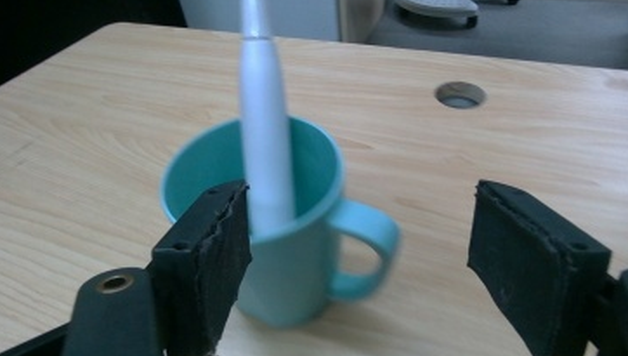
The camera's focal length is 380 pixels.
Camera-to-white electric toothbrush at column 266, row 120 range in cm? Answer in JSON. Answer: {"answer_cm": 18.0}
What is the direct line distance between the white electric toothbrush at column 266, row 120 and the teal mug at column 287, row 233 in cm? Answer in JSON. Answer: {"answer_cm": 5.7}
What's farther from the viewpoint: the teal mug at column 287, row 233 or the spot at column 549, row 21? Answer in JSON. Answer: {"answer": "spot at column 549, row 21"}
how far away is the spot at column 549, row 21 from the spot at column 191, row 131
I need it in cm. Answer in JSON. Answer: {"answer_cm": 191.4}
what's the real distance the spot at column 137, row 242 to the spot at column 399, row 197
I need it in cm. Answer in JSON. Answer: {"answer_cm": 20.0}
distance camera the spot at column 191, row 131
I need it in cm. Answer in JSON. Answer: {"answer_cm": 38.0}
